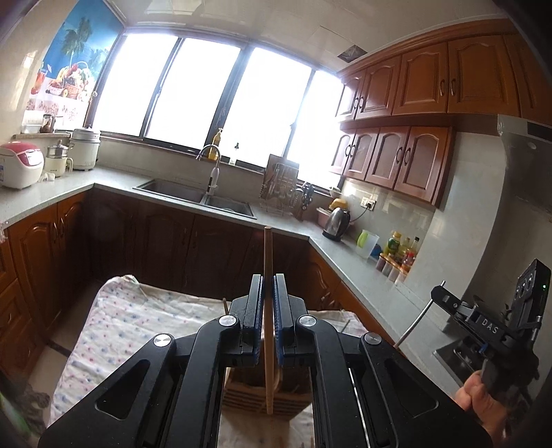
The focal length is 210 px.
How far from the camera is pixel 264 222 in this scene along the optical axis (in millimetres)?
1328

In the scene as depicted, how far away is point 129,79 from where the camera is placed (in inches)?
53.06

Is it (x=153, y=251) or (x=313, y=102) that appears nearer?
(x=153, y=251)

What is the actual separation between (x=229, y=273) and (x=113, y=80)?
213.1 centimetres

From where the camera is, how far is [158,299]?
473 millimetres

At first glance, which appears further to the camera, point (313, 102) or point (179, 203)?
point (313, 102)

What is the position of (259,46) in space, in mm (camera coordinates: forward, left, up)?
(1466, 55, 1693)

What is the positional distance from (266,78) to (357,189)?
1.347m

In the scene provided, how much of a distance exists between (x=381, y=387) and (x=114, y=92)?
2392 mm

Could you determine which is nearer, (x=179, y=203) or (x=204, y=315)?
(x=204, y=315)

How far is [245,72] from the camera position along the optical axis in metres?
1.586

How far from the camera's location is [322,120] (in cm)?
184.8

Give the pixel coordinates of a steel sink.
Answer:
(193, 197)

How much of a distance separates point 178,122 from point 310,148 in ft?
4.128

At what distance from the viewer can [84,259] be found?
102.7 cm

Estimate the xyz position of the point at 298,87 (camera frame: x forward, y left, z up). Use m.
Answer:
(1.712, -0.317, 1.327)

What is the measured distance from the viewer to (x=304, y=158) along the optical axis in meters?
1.945

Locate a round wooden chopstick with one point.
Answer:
[267,261]

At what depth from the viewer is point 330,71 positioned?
163.2 centimetres
